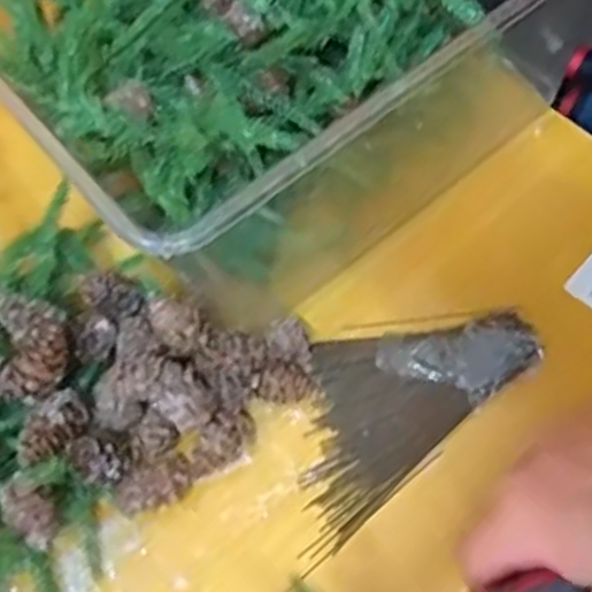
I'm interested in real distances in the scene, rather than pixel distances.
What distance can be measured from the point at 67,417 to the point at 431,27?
1.028 ft

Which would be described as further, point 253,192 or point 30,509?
point 30,509

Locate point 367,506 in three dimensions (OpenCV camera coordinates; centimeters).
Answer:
(3.6, 10.4, 41.7)

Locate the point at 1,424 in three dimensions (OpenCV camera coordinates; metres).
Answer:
(-0.133, 0.059, 0.407)

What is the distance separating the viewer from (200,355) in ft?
1.38

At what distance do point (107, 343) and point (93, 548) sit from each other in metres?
0.10

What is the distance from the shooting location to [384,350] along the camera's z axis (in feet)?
1.44

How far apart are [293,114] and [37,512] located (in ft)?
0.76

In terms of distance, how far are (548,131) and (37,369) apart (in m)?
0.32

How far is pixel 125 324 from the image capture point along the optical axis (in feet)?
1.43

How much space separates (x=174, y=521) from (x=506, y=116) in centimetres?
30.6

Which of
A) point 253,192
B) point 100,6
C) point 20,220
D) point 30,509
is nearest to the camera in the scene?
point 253,192

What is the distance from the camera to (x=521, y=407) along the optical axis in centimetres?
41.8

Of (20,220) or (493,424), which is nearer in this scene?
(493,424)

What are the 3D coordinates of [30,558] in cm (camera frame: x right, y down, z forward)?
(-12.2, 12.2, 41.0)

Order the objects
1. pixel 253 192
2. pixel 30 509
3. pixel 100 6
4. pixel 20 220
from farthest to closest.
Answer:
pixel 20 220 > pixel 100 6 > pixel 30 509 > pixel 253 192

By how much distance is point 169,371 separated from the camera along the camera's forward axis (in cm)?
41.0

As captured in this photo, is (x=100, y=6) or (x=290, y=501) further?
(x=100, y=6)

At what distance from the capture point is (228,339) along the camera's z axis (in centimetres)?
42.6

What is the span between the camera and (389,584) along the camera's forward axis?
39.2cm

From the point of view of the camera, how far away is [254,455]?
0.44m

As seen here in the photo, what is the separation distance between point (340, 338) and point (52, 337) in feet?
0.47

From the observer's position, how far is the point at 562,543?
239 millimetres
